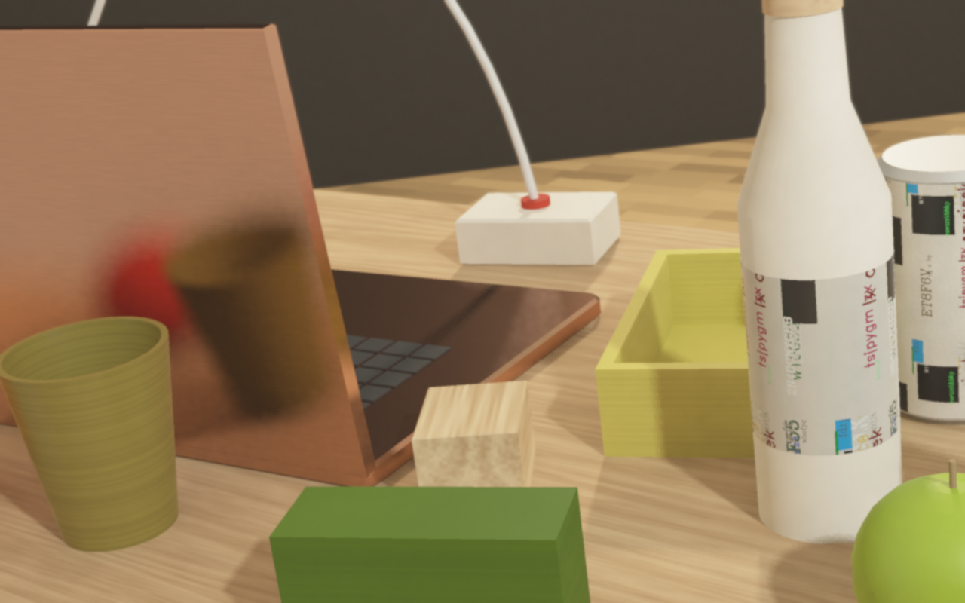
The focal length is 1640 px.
<question>How far is the laptop at (229, 252) from me, looking through this camera?
Options: 0.74 metres | 0.40 metres</question>
<answer>0.74 metres</answer>
<question>Is distance camera to the cup at (99, 427) smaller than 1 metre?
Options: Yes | No</question>
<answer>Yes</answer>
<question>Estimate how far the bottle at (817, 289) lies from the block at (476, 436) in the physical scene.
Options: 0.26 metres | 0.17 metres</question>
<answer>0.17 metres</answer>
<question>For the spot at pixel (481, 365) and the bottle at (817, 289), which is farther from the camera?
Options: the spot at pixel (481, 365) | the bottle at (817, 289)</question>
<answer>the spot at pixel (481, 365)</answer>
<question>Can you tell how far the block at (476, 436) is from the camera?
Options: 1.57 metres | 0.33 metres | 0.72 metres</question>
<answer>0.72 metres</answer>
<question>Which one is deeper in the image, the spot at pixel (877, 289) or the spot at pixel (316, 391)?
Options: the spot at pixel (316, 391) | the spot at pixel (877, 289)</question>
<answer>the spot at pixel (316, 391)</answer>
<question>What distance separates the spot at pixel (611, 357) from the camera?
Options: 1.46 metres | 0.77 metres</question>
<answer>0.77 metres</answer>
